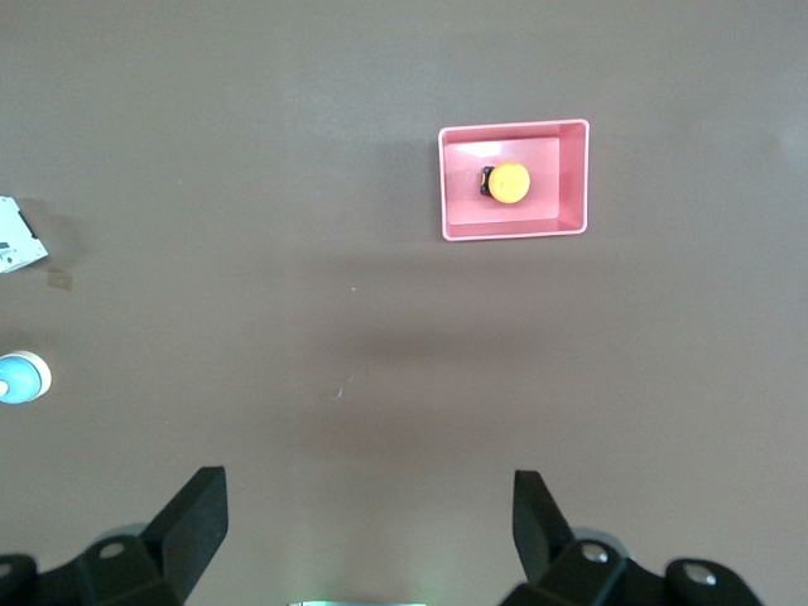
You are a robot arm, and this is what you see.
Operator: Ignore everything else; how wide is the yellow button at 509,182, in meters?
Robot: It's about 0.039 m across.
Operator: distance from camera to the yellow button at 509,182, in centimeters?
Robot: It's 46.5 cm away.
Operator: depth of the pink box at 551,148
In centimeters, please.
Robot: Estimated at 53.5 cm.
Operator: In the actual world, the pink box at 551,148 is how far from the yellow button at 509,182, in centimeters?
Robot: Just about 10.7 cm.
